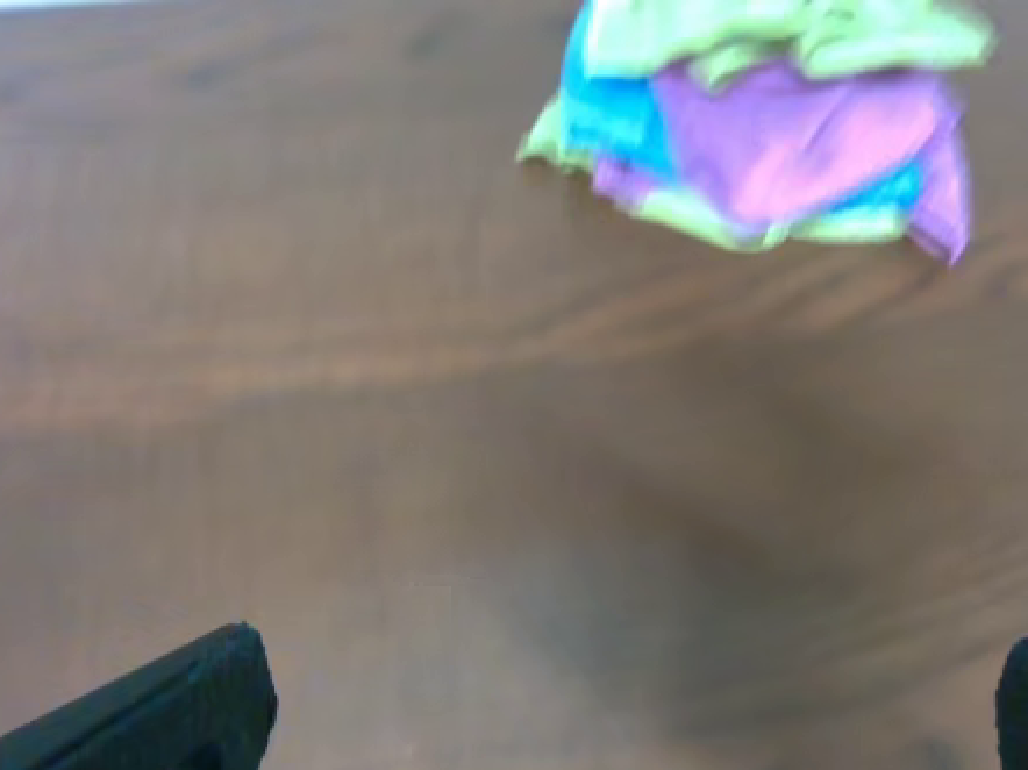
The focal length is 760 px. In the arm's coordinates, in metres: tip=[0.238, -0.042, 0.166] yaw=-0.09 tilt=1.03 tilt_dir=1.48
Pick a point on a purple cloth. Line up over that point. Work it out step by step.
Purple cloth: pixel (787, 140)
Spot straight below the gripper: below the picture
Error right in the picture: about 0.071 m
Error up in the picture: about 0.275 m
Picture right, in the arm's axes = (cos(yaw), sin(yaw)) = (cos(-0.09), sin(-0.09)) = (0.996, -0.090)
Picture up, in the arm's axes = (-sin(yaw), cos(yaw)) = (0.090, 0.996)
Move = error right * picture right + error up * picture up = 0.071 * (0.996, -0.090) + 0.275 * (0.090, 0.996) = (0.095, 0.268) m
Goal = tip + move = (0.238, -0.042) + (0.095, 0.268) = (0.333, 0.226) m
Distance to move = sqrt(0.095^2 + 0.268^2) = 0.284 m
Lined up before moving (within 0.02 m)? 0.284 >= 0.02, so no
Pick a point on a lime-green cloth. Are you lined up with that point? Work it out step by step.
Lime-green cloth: pixel (845, 36)
Spot straight below the gripper: below the picture
Error right in the picture: about 0.093 m
Error up in the picture: about 0.299 m
Picture right, in the arm's axes = (cos(yaw), sin(yaw)) = (cos(-0.09), sin(-0.09)) = (0.996, -0.090)
Picture up, in the arm's axes = (-sin(yaw), cos(yaw)) = (0.090, 0.996)
Move = error right * picture right + error up * picture up = 0.093 * (0.996, -0.090) + 0.299 * (0.090, 0.996) = (0.120, 0.289) m
Goal = tip + move = (0.238, -0.042) + (0.120, 0.289) = (0.358, 0.247) m
Distance to move = sqrt(0.120^2 + 0.289^2) = 0.313 m
Lined up (within 0.02 m)? 0.313 >= 0.02, so no
